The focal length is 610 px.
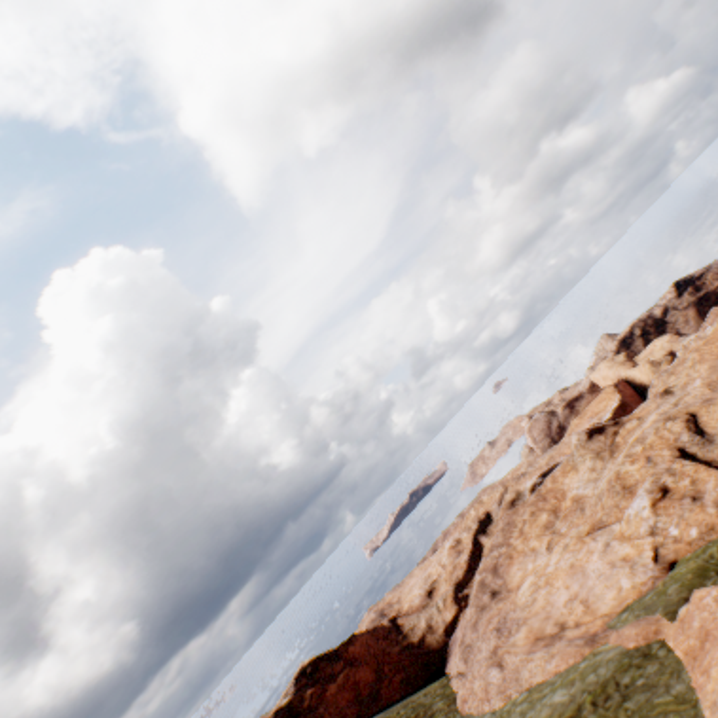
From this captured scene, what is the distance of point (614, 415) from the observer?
72.8m

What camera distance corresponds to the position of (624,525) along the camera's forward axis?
126ft

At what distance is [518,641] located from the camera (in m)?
37.3

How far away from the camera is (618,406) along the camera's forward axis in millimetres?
73923

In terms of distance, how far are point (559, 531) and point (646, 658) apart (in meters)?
27.8

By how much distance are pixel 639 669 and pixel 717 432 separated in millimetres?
20309

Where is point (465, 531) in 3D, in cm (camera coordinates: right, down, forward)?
(1364, 2183, 7830)

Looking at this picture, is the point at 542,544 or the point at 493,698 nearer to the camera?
the point at 493,698

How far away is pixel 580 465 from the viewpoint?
58.9 metres

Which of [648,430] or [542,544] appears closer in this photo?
[648,430]

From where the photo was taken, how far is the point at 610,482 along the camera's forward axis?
43.1m

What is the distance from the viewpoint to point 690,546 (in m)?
32.5

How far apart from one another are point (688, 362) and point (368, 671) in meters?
39.5

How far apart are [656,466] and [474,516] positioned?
4326 centimetres

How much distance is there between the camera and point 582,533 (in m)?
46.0

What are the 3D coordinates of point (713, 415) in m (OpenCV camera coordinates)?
(23.06, 3.64, 39.57)

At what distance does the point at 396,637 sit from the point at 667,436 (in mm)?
38815

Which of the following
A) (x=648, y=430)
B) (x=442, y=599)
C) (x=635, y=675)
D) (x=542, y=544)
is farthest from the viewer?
(x=442, y=599)

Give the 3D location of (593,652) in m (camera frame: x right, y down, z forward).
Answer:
(10.86, 13.46, 28.59)

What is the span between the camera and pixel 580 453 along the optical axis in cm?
5952

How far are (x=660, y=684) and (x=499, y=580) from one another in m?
30.5

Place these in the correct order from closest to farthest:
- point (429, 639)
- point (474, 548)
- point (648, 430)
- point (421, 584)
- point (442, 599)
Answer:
point (648, 430) → point (429, 639) → point (442, 599) → point (474, 548) → point (421, 584)

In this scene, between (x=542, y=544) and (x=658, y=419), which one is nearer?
(x=658, y=419)
